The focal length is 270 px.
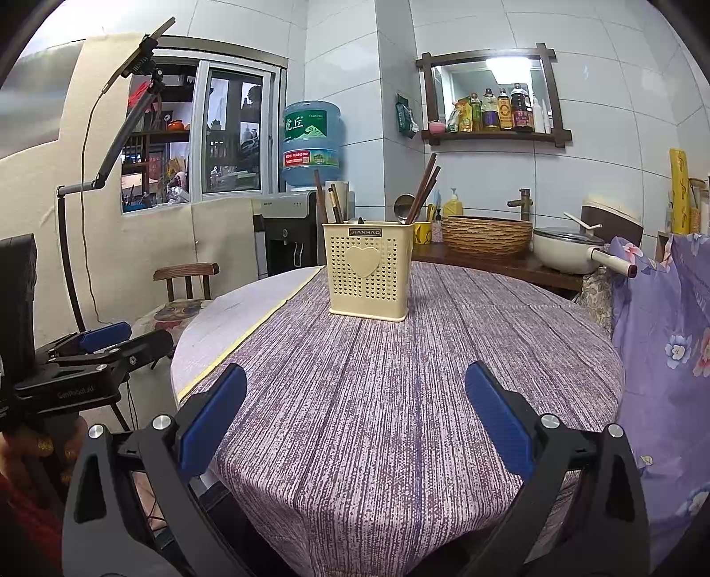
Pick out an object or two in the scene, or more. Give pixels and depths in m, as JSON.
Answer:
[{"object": "pan", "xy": [568, 253], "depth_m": 0.640}, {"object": "woven basket", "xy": [486, 232], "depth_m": 0.843}, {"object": "purple striped cloth", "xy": [422, 377], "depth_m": 0.288}]

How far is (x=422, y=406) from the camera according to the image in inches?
9.50

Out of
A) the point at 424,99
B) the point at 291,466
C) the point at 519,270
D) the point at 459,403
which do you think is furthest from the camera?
the point at 424,99

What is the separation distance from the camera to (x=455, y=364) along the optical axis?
1.009 feet

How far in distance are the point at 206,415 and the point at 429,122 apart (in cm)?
145.7

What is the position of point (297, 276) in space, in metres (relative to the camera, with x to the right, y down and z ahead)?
(-0.152, -0.026, 0.707)

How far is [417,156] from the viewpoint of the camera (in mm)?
1253

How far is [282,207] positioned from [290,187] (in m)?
0.259

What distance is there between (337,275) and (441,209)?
1068 millimetres

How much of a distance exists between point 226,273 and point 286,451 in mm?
1056

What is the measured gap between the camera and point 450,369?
0.983 feet

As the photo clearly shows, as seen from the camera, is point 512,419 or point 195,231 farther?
point 195,231

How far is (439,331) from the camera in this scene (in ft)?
1.292

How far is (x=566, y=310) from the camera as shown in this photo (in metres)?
0.434

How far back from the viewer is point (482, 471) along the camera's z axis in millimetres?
156

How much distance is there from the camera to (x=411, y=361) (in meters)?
0.321

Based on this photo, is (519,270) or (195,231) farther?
(195,231)

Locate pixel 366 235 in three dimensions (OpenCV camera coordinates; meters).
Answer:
(0.016, -0.077, 0.410)
